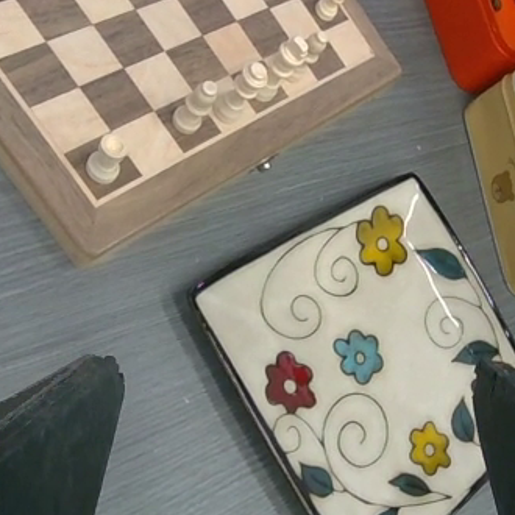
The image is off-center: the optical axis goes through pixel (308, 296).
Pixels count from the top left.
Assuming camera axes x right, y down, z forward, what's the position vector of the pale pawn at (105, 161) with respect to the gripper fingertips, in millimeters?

(-102, -88, 166)

